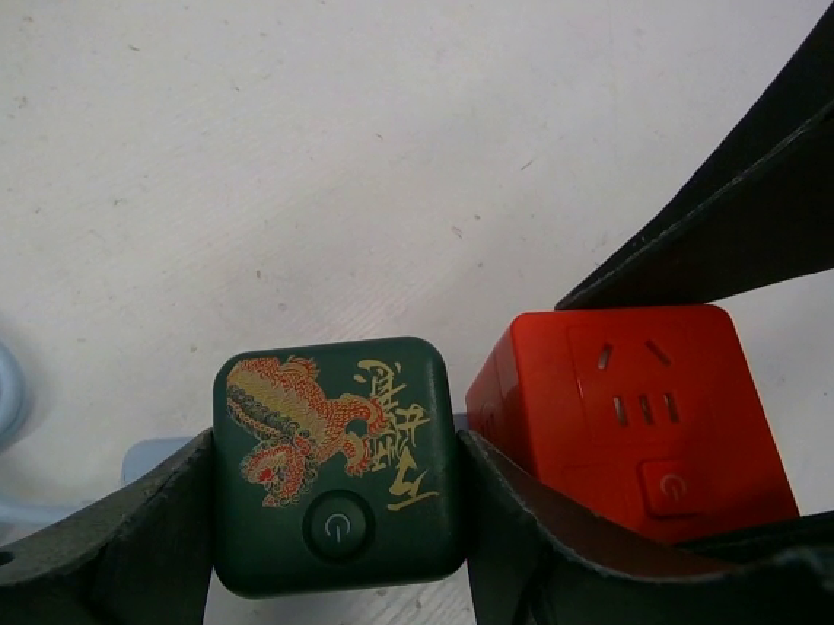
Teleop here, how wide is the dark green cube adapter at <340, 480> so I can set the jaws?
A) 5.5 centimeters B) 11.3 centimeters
A
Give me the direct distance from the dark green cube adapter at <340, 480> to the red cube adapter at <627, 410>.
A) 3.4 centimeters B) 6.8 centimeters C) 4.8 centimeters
B
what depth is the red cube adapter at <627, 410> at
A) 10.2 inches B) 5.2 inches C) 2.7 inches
B
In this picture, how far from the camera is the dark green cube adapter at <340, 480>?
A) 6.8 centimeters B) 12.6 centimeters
B
